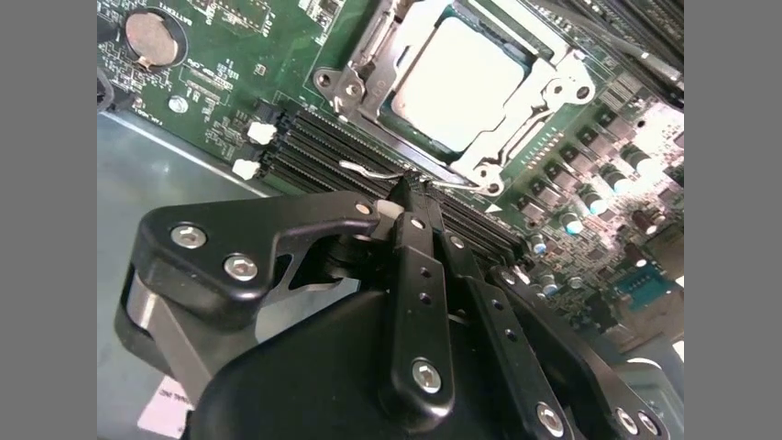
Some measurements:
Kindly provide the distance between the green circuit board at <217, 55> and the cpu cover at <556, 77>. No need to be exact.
14 cm
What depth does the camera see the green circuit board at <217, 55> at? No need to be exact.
15 cm
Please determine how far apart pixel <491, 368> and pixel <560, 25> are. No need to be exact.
13 cm
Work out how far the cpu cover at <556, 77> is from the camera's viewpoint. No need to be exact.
14 cm
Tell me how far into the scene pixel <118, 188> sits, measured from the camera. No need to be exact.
14 cm
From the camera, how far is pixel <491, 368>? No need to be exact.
8 cm
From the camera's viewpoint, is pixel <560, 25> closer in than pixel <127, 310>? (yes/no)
no
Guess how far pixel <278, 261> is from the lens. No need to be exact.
9 cm
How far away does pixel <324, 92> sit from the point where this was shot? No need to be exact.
16 cm
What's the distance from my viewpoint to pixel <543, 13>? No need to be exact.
14 cm
